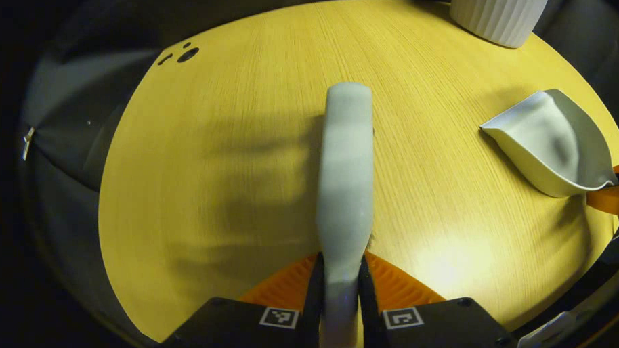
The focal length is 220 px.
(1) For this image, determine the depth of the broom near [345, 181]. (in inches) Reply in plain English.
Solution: 4.2 inches.
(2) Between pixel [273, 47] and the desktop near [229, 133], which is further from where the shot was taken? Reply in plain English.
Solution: Pixel [273, 47] is further.
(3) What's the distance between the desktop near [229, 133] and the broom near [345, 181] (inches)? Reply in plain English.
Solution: It comes to 6.3 inches.
